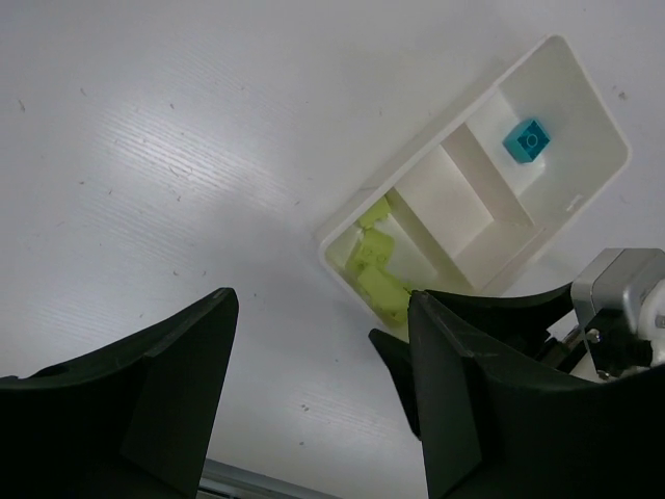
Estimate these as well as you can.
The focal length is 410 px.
(1) Would the small teal brick located at (525, 142) be cut away before the middle if you cropped the photo bit by bit from its right side? Return JSON.
Solution: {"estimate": "yes"}
(2) Taking horizontal pixel position as a number rising toward the right, does the small teal brick located at (525, 142) score higher than the lime green brick located at (372, 250)? Return JSON.
Solution: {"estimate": "yes"}
